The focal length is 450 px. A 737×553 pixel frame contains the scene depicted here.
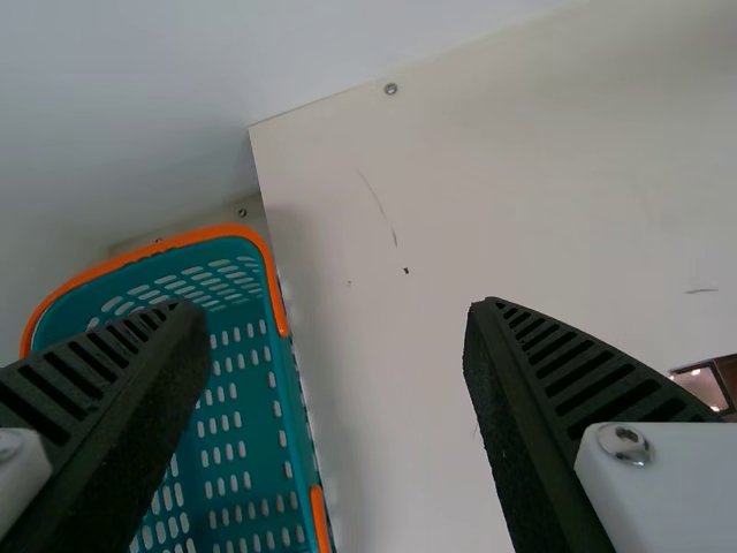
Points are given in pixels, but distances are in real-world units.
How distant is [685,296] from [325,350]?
32.7cm

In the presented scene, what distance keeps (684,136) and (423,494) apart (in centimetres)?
41.0

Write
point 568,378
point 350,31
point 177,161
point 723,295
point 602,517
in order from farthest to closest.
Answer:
point 177,161, point 350,31, point 723,295, point 568,378, point 602,517

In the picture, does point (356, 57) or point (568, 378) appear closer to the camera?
point (568, 378)

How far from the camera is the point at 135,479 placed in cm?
8.1

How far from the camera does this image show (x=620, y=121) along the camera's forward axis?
1.437 ft

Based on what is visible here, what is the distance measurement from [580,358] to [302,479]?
0.312m

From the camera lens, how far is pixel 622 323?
1.283 ft

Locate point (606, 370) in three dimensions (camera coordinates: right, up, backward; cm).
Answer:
(4.6, -1.9, -8.6)

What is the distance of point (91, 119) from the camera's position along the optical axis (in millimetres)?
474

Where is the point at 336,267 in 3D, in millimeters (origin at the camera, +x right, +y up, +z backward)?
(-32, 2, -460)

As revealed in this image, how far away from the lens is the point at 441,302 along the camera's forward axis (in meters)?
0.428

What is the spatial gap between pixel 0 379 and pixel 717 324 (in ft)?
1.536

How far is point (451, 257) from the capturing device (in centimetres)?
43.7

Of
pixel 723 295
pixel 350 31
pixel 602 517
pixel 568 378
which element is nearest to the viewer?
pixel 602 517

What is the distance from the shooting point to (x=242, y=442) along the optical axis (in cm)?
56.3

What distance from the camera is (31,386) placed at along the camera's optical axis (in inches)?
3.12

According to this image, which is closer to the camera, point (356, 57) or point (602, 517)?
point (602, 517)

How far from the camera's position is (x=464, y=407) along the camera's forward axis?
399 millimetres

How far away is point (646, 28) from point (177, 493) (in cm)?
73.6

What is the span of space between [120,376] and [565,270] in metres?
0.399

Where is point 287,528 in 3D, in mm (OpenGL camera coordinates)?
(-96, -306, -527)

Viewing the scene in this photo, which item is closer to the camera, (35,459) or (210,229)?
(35,459)
